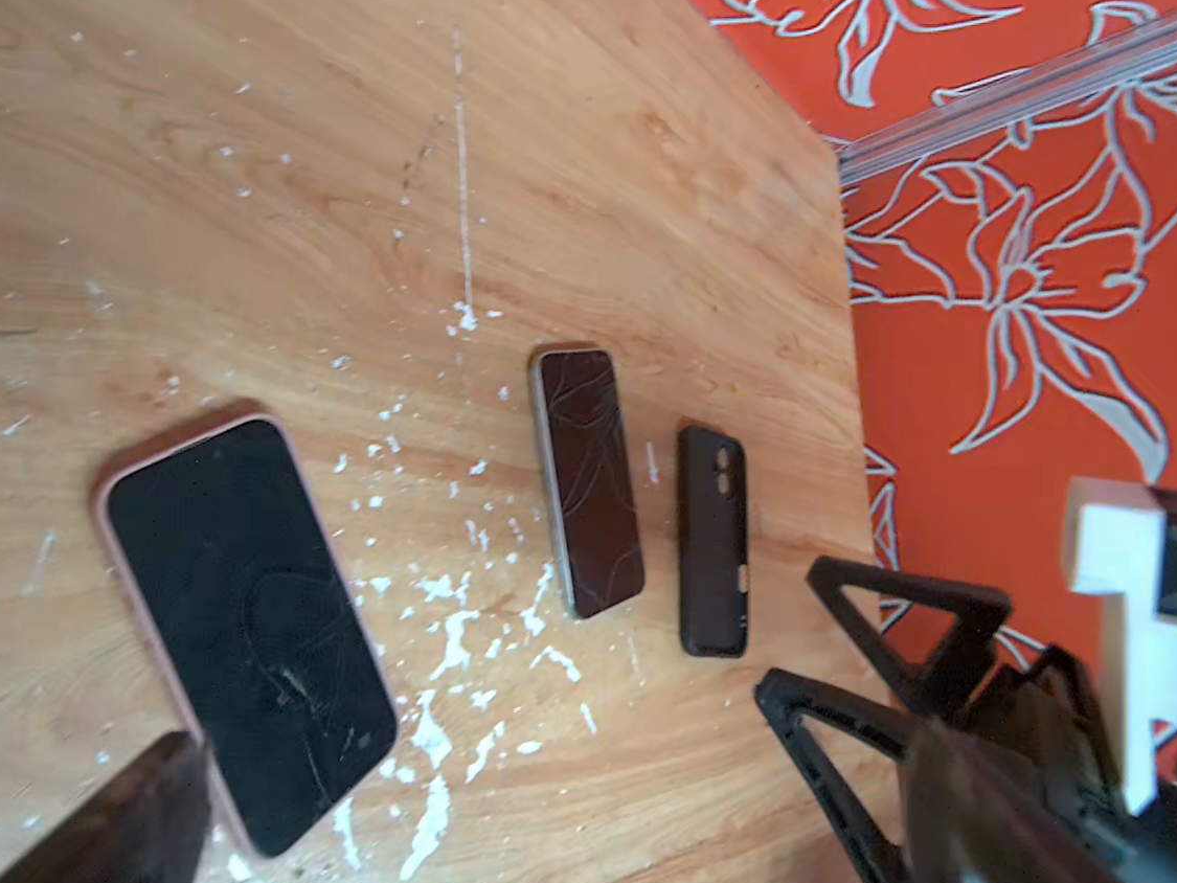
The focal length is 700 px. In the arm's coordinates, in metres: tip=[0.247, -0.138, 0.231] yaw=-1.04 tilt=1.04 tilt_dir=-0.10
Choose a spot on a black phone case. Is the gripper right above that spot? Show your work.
Black phone case: at (714, 539)
Spot straight below the gripper: (89, 665)
Offset right in the picture ≈ 0.391 m
Offset up in the picture ≈ 0.059 m
Picture right, in the arm's axes = (cos(yaw), sin(yaw)) = (cos(-1.04), sin(-1.04)) = (0.506, -0.862)
Picture up, in the arm's axes = (-sin(yaw), cos(yaw)) = (0.862, 0.506)
Move = offset right * picture right + offset up * picture up = 0.391 * (0.506, -0.862) + 0.059 * (0.862, 0.506) = (0.249, -0.307) m
New position = tip + move = (0.247, -0.138) + (0.249, -0.307) = (0.496, -0.445) m
Distance to move = sqrt(0.249^2 + (-0.307)^2) = 0.395 m
Lined up (within 0.02 m)? 0.395 >= 0.02, so no
